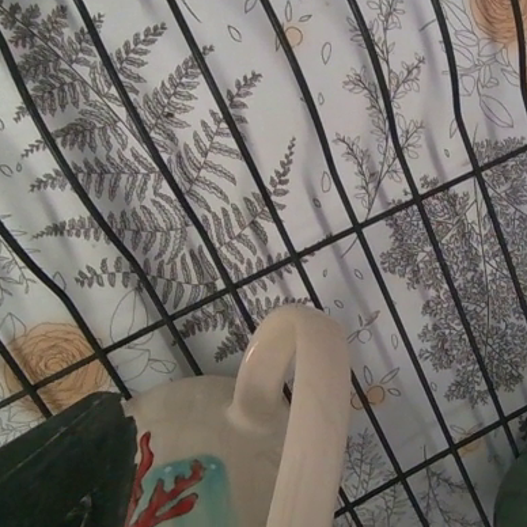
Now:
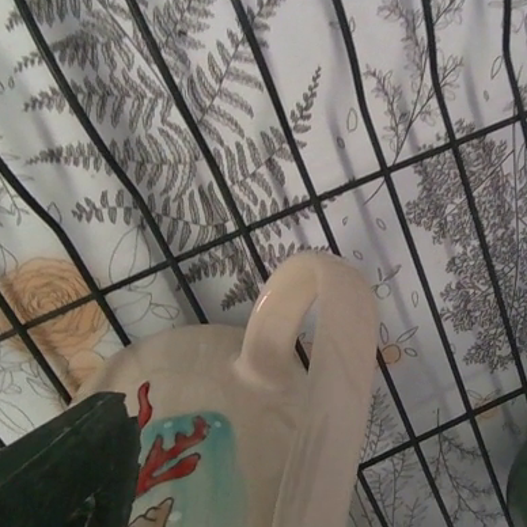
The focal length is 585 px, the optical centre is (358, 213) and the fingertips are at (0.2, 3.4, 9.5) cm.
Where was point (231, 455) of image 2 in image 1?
[226, 494]
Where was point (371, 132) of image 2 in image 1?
[341, 192]
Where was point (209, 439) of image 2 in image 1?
[206, 480]
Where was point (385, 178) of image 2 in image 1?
[357, 233]
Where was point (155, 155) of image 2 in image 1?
[149, 224]
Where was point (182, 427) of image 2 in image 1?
[181, 470]
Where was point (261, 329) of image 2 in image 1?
[250, 378]
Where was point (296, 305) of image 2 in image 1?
[281, 354]
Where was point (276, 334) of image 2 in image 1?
[264, 382]
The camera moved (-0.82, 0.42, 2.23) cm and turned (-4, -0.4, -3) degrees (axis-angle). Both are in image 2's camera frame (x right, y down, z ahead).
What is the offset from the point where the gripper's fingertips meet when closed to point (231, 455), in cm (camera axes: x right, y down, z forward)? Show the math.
In image 1: (226, 494)
Lens distortion: small
Corrected for the turn = (226, 494) rotated by (4, 0.4, 3) degrees = (221, 438)
Shift in y = 438 - 455 = -17 px
Pixels from centre = 438 - 213 = 225 px
Depth = (focal length * move down - pixels from centre * move ahead) / shift = (585 * 0.42 - 225 * 2.23) / (-17) = (245.7 - 501.75) / (-17) = -256.05 / (-17) = 15.1 cm
Right of the camera = (x - centre x) * depth / focal length = (231 - 358) * 15.1 / 585 = -3.3 cm
Down from the camera = (y - centre y) * depth / focal length = (455 - 213) * 15.1 / 585 = 6.2 cm
From the fingertips = (right, down, depth) - fingertips = (-3.3, 6.2, 15.1) - (0.2, 3.4, 9.5) = (-3.5, 2.8, 5.6) cm
Between the fingers? no
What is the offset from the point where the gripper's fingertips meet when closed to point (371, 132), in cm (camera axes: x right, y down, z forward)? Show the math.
In image 1: (341, 192)
Lens distortion: small
Corrected for the turn = (341, 192) rotated by (4, 0.4, 3) degrees = (347, 150)
Shift in x = 347 - 371 = -24 px
Pixels from centre = 347 - 358 = -11 px
Depth = (focal length * move right - pixels from centre * move ahead) / shift = (585 * (-0.82) - (-11) * 2.23) / (-24) = (-479.7 - (-24.53)) / (-24) = -455.17 / (-24) = 19.0 cm
Right of the camera = (x - centre x) * depth / focal length = (371 - 358) * 19.0 / 585 = 0.4 cm
Down from the camera = (y - centre y) * depth / focal length = (132 - 213) * 19.0 / 585 = -2.6 cm
From the fingertips = (right, down, depth) - fingertips = (0.4, -2.6, 19.0) - (0.2, 3.4, 9.5) = (0.2, -6.0, 9.5) cm
Between the fingers? no
